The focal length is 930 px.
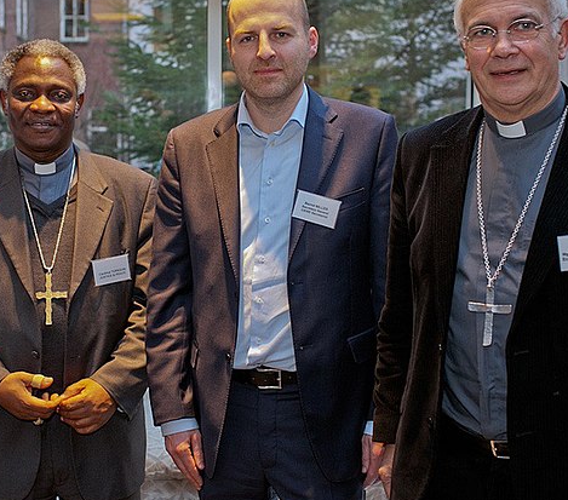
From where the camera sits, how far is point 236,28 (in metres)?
2.22

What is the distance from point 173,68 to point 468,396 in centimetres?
324

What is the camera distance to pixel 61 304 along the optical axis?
239 cm

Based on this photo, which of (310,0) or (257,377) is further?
(310,0)

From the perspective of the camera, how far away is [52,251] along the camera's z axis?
241 cm

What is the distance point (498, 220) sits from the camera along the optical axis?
178cm

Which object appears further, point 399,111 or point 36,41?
point 399,111

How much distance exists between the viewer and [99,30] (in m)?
4.66

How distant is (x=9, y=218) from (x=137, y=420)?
650mm

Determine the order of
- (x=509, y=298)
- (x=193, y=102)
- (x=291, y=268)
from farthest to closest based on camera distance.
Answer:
(x=193, y=102) → (x=291, y=268) → (x=509, y=298)

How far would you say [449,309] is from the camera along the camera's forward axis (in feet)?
5.92

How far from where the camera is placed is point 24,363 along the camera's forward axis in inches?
93.5

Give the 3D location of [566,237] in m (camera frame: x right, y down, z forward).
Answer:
(0.51, -0.02, 1.66)

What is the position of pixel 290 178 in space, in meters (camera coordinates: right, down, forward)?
(0.01, -0.17, 2.22)

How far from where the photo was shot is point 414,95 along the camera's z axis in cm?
475

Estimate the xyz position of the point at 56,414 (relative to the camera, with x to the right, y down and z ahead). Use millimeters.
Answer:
(-581, 421, 2385)

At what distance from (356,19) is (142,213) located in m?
2.50

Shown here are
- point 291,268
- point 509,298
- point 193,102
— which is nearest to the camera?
point 509,298

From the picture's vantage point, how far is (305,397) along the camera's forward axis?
7.08 feet

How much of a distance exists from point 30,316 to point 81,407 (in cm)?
27

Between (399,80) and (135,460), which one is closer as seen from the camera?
(135,460)

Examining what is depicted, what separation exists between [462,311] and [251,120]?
773 millimetres

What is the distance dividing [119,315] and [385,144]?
83cm
